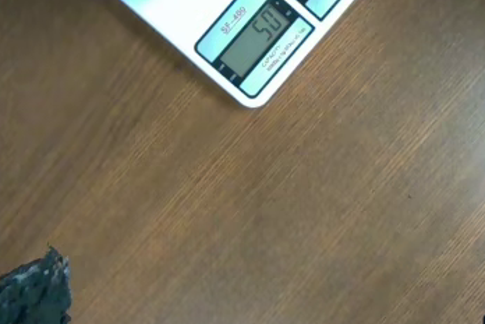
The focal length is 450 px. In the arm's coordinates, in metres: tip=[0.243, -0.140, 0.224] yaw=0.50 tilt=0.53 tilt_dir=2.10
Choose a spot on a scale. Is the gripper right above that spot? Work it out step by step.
Scale: at (247, 14)
Where the gripper would land: (291, 197)
Offset right in the image ≈ -0.031 m
Offset up in the image ≈ 0.127 m
Image right, in the arm's axes = (cos(yaw), sin(yaw)) = (cos(0.50), sin(0.50)) = (0.878, 0.479)
Image up, in the arm's axes = (-sin(yaw), cos(yaw)) = (-0.479, 0.878)
Move = offset right · image right + offset up · image up = -0.031 · (0.878, 0.479) + 0.127 · (-0.479, 0.878) = (-0.088, 0.097) m
Goal = tip + move = (0.243, -0.140) + (-0.088, 0.097) = (0.155, -0.043) m
Distance to move = √((-0.088)² + 0.097²) = 0.131 m
Lined up (within 0.02 m)? 0.131 ≥ 0.02, so no
